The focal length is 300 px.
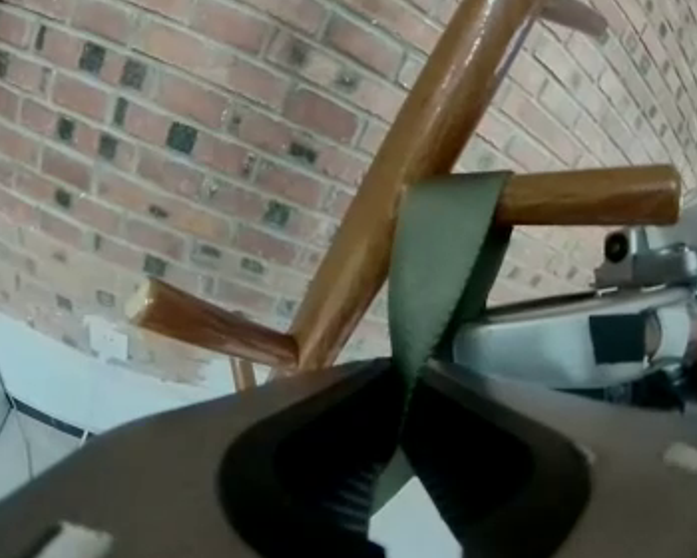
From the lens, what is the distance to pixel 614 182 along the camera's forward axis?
2.67 inches

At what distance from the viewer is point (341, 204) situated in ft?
1.590

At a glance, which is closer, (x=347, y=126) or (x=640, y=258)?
(x=640, y=258)

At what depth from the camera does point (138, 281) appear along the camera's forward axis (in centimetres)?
52.3

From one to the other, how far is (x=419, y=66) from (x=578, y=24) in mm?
321

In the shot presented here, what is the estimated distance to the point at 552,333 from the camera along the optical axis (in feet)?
0.313

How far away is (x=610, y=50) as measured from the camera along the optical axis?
1.131ft

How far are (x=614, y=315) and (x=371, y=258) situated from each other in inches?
3.92

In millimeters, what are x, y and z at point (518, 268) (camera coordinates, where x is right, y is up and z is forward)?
(397, 14, 638)

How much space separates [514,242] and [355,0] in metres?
0.554

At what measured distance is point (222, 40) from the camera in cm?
31.9

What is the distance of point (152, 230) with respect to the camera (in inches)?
18.44

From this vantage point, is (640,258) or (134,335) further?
(134,335)

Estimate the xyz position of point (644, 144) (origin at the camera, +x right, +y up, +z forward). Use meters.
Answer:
(0.730, 0.304, 0.478)

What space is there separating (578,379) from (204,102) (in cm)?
49.0

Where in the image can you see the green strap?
(449, 252)

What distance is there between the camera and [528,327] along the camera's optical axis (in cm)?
9.9

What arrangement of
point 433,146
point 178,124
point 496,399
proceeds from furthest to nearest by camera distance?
point 178,124 > point 433,146 > point 496,399
